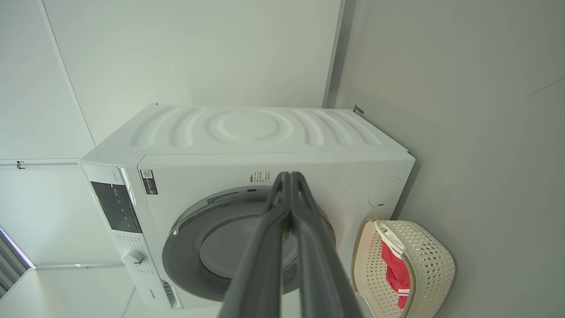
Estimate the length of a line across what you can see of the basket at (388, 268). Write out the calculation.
Physical span ≈ 27.5 cm
Endpoints: (352, 266), (454, 274)
Apparent span = √((454 − 352)² + (274 − 266)²) = 102 px
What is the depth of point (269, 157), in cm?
52.7
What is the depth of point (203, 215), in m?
0.495
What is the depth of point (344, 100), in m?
1.050
